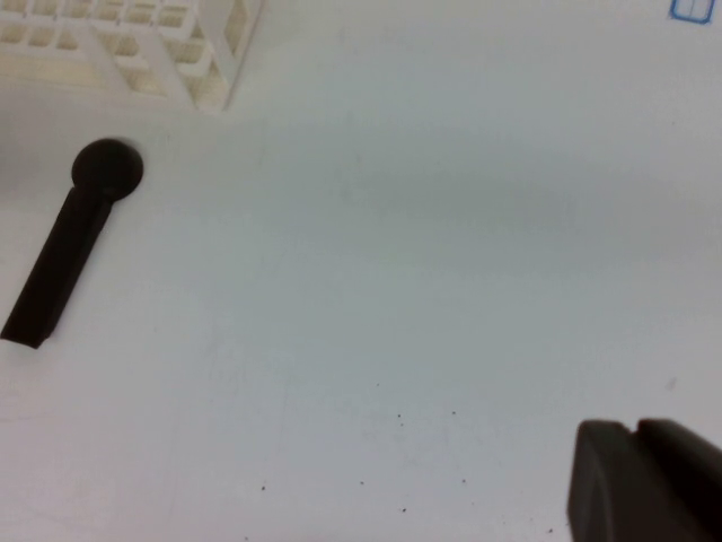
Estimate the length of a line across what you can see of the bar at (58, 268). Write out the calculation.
Actual span: about 14.2 cm
Opposite edges: (21, 343), (122, 141)
Span in the image = sqrt((122 - 21)^2 + (343 - 141)^2) = 226 px
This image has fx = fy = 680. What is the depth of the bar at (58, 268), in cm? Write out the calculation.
Distance from the camera = focal length * actual span / span in the image = 680 * 14.2 / 226 = 42.7 cm
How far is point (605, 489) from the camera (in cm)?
9.4
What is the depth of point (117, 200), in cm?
44.4
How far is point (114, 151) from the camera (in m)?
0.447
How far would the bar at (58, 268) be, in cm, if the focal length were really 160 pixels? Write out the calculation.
Distance from the camera = focal length * actual span / span in the image = 160 * 14.2 / 226 = 10.1 cm
